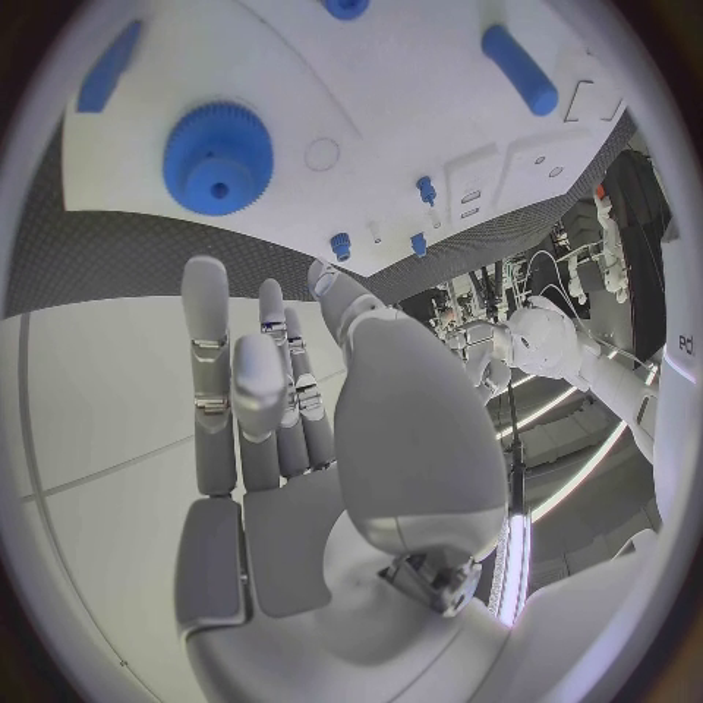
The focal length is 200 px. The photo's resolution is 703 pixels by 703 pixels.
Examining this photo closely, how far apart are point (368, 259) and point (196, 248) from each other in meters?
0.23

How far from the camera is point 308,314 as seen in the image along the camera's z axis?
1.21 m

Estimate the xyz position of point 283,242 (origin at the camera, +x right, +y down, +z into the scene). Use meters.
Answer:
(-0.063, -0.088, 0.183)

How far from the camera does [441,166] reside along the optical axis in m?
0.13

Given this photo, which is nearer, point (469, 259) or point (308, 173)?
point (308, 173)

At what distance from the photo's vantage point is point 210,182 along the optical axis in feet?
0.24

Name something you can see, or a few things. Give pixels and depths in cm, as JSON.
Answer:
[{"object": "blue gear", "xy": [217, 157], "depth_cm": 6.4}]

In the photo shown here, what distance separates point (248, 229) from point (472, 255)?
1.595 feet

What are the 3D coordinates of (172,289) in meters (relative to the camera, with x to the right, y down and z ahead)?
(-0.195, -0.056, 0.168)

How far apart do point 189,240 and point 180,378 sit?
2.765 ft

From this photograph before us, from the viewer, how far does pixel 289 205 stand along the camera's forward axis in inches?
5.45

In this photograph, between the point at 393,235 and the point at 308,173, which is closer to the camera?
the point at 308,173

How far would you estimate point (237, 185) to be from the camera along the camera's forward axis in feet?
0.27

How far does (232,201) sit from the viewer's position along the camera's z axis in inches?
3.60

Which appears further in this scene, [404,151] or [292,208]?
[292,208]

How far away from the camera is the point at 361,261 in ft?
0.96

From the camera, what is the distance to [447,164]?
128 millimetres

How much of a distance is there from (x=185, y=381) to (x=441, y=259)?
1.01 meters
